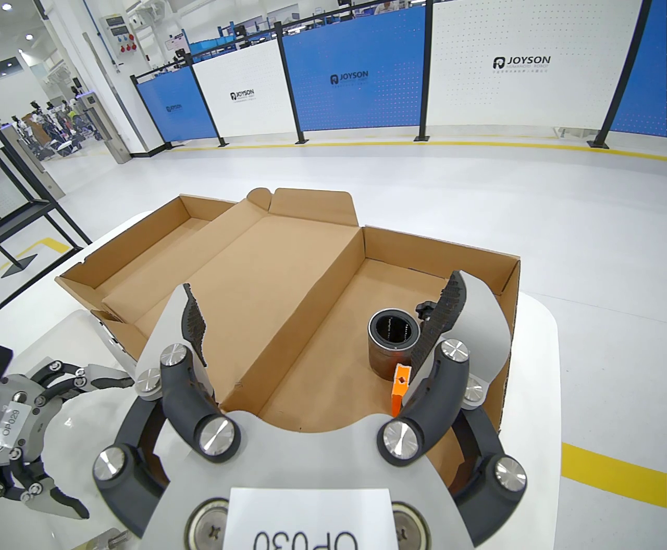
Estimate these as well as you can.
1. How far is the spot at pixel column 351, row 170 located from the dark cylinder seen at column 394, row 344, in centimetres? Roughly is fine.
Roughly 219 centimetres.
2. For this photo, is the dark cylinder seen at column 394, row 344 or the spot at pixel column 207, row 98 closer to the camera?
The nearer one is the dark cylinder seen at column 394, row 344.
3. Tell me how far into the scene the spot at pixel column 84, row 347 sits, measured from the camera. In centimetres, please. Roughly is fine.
The depth is 41 centimetres.
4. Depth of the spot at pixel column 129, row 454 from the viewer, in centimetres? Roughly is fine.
About 7 centimetres from the camera.
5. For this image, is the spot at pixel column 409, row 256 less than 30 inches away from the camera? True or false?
True
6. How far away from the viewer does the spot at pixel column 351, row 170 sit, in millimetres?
The camera is 2183 millimetres from the spot at pixel column 351, row 170.
